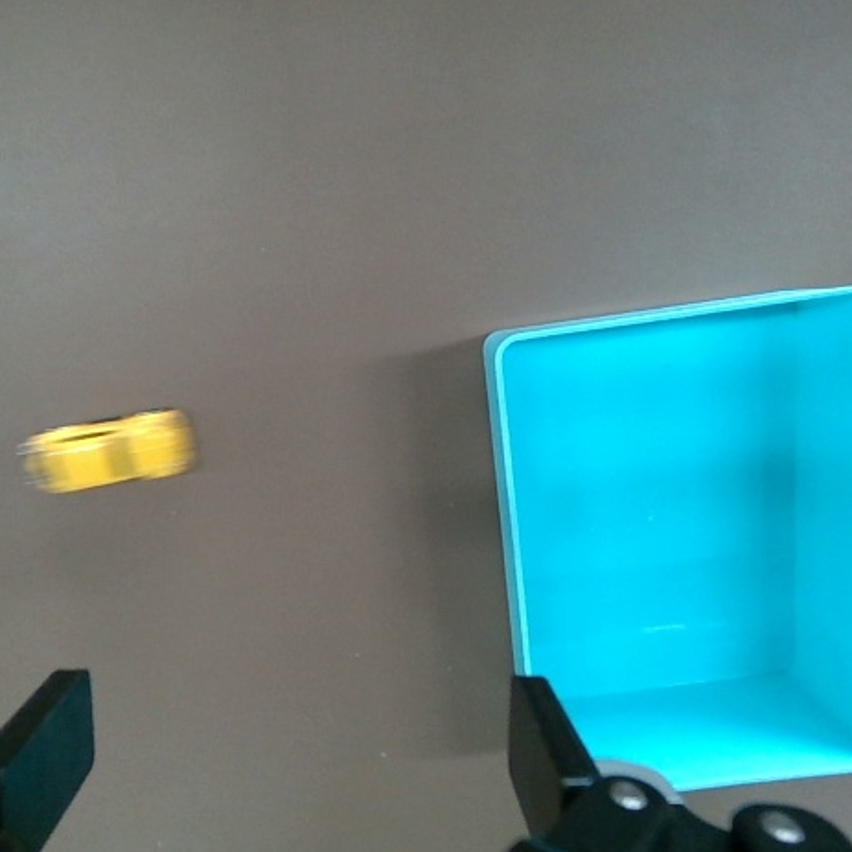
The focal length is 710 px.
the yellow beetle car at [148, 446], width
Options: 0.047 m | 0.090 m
0.047 m
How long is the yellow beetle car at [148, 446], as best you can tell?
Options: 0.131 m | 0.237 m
0.131 m
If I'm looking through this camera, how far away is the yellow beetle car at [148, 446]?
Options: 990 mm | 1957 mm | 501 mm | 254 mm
501 mm
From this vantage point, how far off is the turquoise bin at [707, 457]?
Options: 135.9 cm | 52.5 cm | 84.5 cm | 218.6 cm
52.5 cm
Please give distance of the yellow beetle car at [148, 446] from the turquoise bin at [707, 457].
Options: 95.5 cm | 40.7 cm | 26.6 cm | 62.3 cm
40.7 cm
